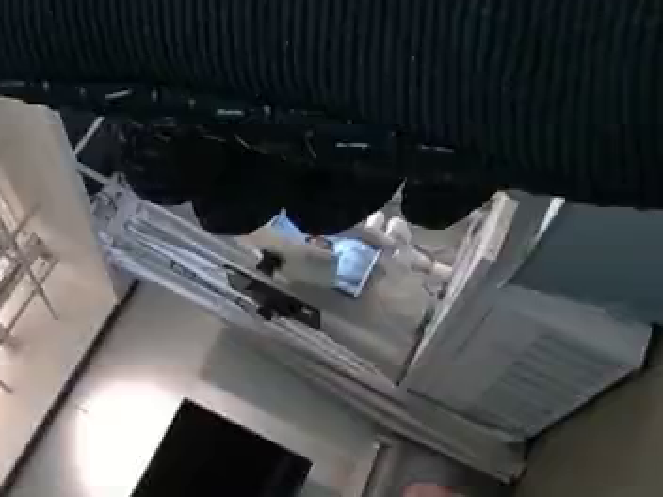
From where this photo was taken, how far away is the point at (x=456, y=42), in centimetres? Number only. 6.8
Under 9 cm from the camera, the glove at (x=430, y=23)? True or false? True
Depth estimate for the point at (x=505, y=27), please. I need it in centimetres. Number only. 6.7
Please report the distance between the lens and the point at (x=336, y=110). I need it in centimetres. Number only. 7.4
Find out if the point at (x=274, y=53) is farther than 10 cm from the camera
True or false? False
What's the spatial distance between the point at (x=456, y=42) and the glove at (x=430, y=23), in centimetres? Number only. 0.3
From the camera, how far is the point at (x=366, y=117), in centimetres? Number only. 7.3
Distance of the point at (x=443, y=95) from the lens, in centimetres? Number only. 7.0
